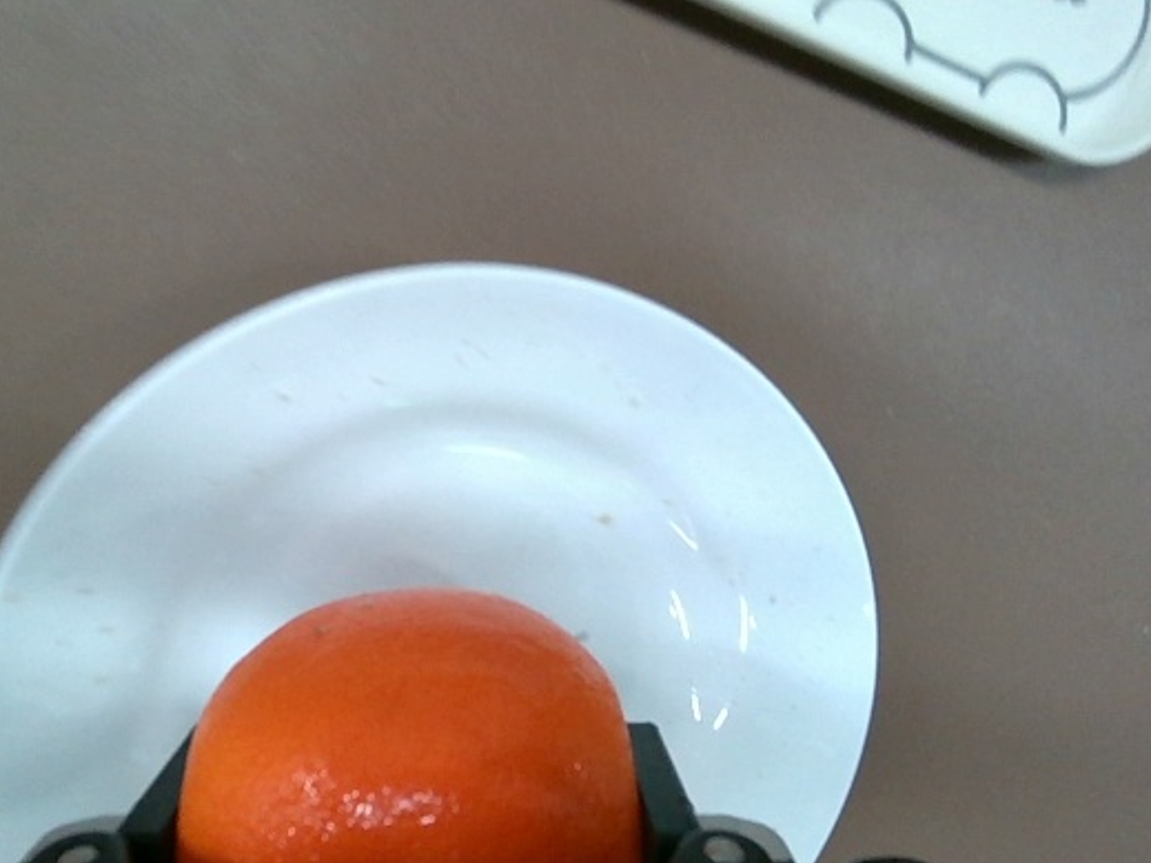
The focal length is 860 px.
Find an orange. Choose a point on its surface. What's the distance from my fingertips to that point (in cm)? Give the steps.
Where the fingertips would meet: at (425, 758), depth ≈ 16.4 cm
Orange: at (411, 779), depth ≈ 11.5 cm
Forward = object depth - fingertip depth = 11.5 - 16.4 = -4.9 cm
Right of the fingertips ≈ 0.1 cm
Down from the fingertips ≈ -1.6 cm
Distance = sqrt(forward^2 + right^2 + down^2) = sqrt((-4.9)^2 + 0.1^2 + (-1.6)^2) = 5.2 cm
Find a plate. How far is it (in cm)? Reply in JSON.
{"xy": [533, 435], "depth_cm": 21.0}
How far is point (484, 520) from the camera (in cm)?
21.7
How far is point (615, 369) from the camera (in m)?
0.20
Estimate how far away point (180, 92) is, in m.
0.19
